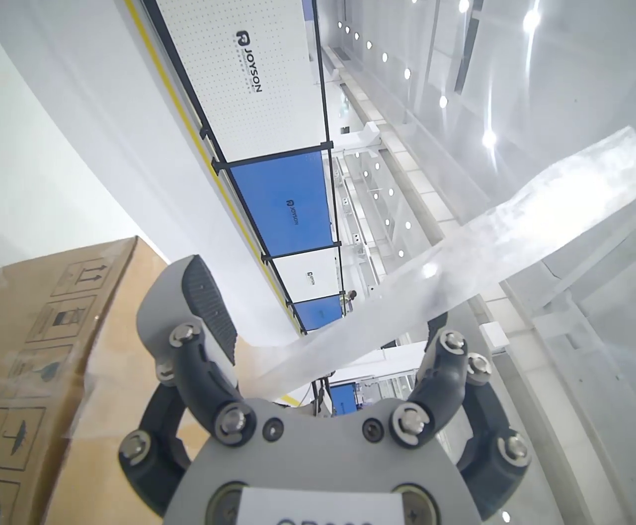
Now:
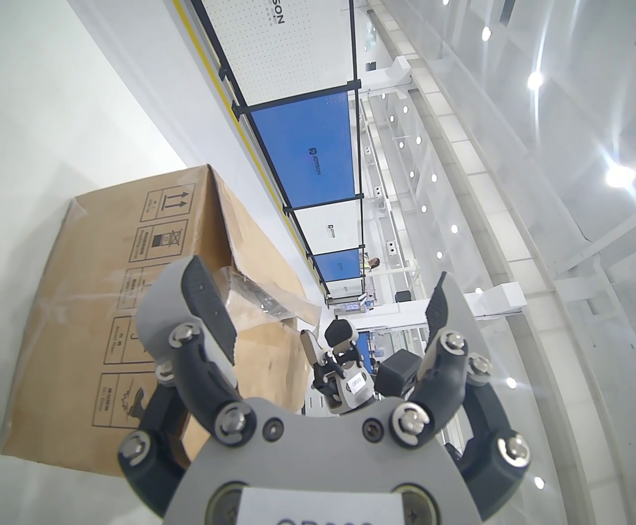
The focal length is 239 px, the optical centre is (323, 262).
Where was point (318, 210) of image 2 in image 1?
[297, 257]
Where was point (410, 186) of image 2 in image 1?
[387, 233]
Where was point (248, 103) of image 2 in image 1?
[228, 160]
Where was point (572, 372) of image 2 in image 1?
[564, 411]
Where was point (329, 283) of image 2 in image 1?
[310, 332]
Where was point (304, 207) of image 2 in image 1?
[282, 255]
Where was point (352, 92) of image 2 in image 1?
[325, 151]
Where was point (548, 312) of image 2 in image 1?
[531, 350]
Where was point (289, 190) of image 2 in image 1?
[267, 239]
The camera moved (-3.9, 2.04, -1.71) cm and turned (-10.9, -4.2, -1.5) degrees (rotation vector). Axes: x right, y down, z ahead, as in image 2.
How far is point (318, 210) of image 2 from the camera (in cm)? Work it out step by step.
Match in image 1: (297, 257)
Lens distortion: small
Without the rotation = (297, 257) rotated by (10.9, 4.2, 1.5) degrees = (315, 210)
Disparity in x = 315 − 318 = -3 px, too small to triangulate
Estimated depth ≈ 354.2 cm
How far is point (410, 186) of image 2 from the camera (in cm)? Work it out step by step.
Match in image 1: (387, 233)
Lens distortion: small
Without the rotation = (387, 233) rotated by (10.9, 4.2, 1.5) degrees = (411, 186)
Disparity in x = 411 − 410 = 1 px, too small to triangulate
Estimated depth ≈ 731.5 cm
